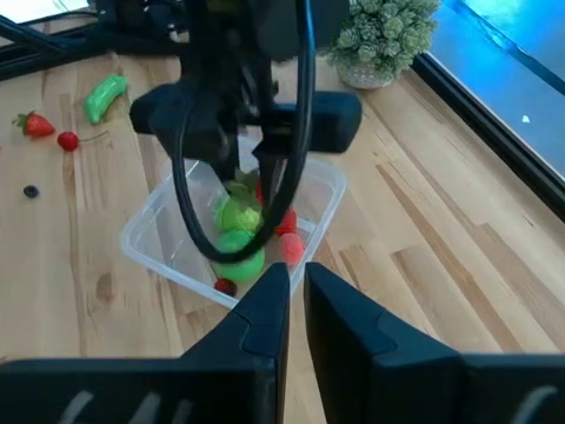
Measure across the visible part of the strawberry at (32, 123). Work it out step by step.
Actual size: about 4.2 cm
Edges: (23, 114), (45, 136)
Apparent size = sqrt((45 - 23)^2 + (136 - 114)^2) = 31 px
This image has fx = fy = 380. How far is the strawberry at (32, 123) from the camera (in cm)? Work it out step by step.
Depth = focal length * actual size / apparent size = 380 * 4.2 / 31 = 51.5 cm
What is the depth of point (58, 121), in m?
0.565
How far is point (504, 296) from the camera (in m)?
0.358
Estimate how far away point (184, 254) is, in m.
0.422
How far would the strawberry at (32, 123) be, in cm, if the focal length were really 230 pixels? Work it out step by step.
Depth = focal length * actual size / apparent size = 230 * 4.2 / 31 = 31.2 cm
